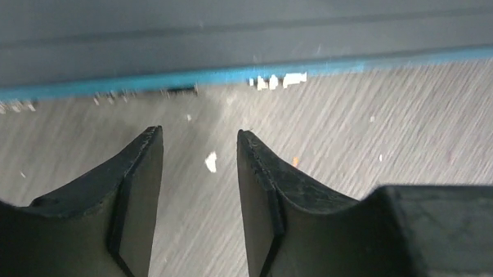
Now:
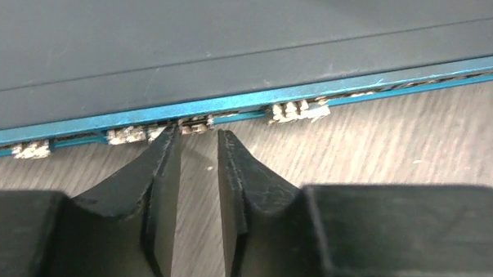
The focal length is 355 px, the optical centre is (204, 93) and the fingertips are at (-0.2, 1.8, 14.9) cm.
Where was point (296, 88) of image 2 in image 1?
[282, 67]
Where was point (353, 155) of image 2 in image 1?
[320, 111]
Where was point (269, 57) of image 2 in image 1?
[260, 34]
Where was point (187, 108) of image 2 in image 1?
[175, 80]
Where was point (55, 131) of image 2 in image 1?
[39, 95]
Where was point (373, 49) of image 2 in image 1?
[364, 34]
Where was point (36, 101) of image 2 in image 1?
[16, 63]
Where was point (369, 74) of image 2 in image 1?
[354, 58]
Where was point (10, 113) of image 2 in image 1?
out of view
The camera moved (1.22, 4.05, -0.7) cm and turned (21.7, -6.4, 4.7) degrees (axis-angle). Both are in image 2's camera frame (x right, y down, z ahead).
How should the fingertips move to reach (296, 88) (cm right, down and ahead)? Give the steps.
Same point in image 1: (282, 67)
Lens distortion: small
Corrected for the turn = (282, 67) rotated by (-21.7, 6.4, -4.7) degrees = (333, 198)
Shift in y = 198 - 88 = 110 px
Pixels from centre = 198 - 93 = 105 px
Depth = (focal length * move down - pixels from centre * move ahead) / shift = (355 * 4.05 - 105 * (-0.7)) / 110 = (1437.75 - (-73.5)) / 110 = 1511.25 / 110 = 13.7 cm
Right of the camera = (x - centre x) * depth / focal length = (296 - 204) * 13.7 / 355 = 3.6 cm
Down from the camera = (y - centre y) * depth / focal length = (88 - 93) * 13.7 / 355 = -0.2 cm
Offset = (right, down, depth) - fingertips = (3.6, -0.2, 13.7) - (-0.2, 1.8, 14.9) = (3.8, -2.0, -1.2) cm
Between the fingers? no
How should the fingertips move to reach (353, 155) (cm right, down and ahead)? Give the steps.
Same point in image 1: (320, 111)
Lens distortion: small
Corrected for the turn = (320, 111) rotated by (-21.7, 6.4, -4.7) degrees = (387, 247)
Shift in y = 247 - 155 = 92 px
Pixels from centre = 247 - 93 = 154 px
Depth = (focal length * move down - pixels from centre * move ahead) / shift = (355 * 4.05 - 154 * (-0.7)) / 92 = (1437.75 - (-107.8)) / 92 = 1545.55 / 92 = 16.8 cm
Right of the camera = (x - centre x) * depth / focal length = (353 - 204) * 16.8 / 355 = 7.1 cm
Down from the camera = (y - centre y) * depth / focal length = (155 - 93) * 16.8 / 355 = 2.9 cm
Offset = (right, down, depth) - fingertips = (7.1, 2.9, 16.8) - (-0.2, 1.8, 14.9) = (7.3, 1.1, 1.9) cm
Between the fingers? no
